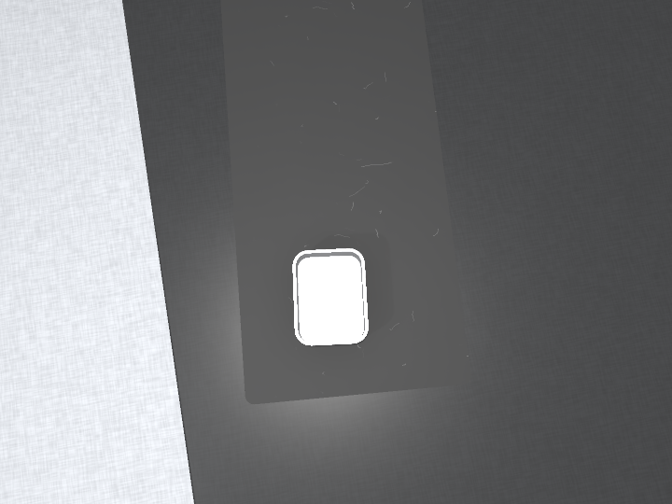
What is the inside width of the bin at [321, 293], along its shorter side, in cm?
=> 6.3 cm
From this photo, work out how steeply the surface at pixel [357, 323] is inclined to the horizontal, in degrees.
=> 1°
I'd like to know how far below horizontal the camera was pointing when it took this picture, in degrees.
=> 80°
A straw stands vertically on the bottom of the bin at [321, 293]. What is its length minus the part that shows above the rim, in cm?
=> 2.4 cm
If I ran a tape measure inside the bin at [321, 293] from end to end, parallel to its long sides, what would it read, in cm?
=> 8.4 cm
